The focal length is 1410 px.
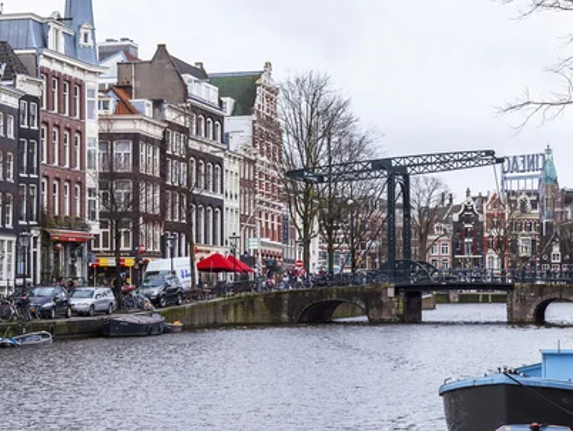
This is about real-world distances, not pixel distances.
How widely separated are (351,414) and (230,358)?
1870 centimetres

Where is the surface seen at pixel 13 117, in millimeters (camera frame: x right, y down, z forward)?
(-15098, -5406, 77653)

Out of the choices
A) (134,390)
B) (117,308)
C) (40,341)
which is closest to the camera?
(134,390)

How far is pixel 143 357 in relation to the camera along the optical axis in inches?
1870

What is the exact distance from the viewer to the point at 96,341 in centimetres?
5687

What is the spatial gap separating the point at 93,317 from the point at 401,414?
35.3m

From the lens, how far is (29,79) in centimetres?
7949

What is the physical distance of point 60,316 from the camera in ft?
203

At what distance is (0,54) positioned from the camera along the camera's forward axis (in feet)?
260

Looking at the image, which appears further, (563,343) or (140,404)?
(563,343)

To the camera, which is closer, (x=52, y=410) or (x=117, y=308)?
(x=52, y=410)

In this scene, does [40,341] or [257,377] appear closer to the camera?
[257,377]

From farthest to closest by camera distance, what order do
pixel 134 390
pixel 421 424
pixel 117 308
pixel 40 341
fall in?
pixel 117 308 > pixel 40 341 > pixel 134 390 > pixel 421 424

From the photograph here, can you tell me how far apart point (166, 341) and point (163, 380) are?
2034 centimetres

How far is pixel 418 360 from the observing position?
47.6m

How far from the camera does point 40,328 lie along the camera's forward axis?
5483 cm

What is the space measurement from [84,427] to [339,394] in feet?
29.4

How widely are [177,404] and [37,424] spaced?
15.9 feet

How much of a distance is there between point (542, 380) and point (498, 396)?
2.33ft

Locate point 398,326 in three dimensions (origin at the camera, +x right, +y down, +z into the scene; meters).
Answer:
(6.30, 6.22, 79.43)

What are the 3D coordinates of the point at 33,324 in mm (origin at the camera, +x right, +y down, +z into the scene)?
(-9805, 4223, 54233)

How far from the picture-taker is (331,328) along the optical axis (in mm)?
74922

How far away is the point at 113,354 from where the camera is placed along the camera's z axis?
160 feet
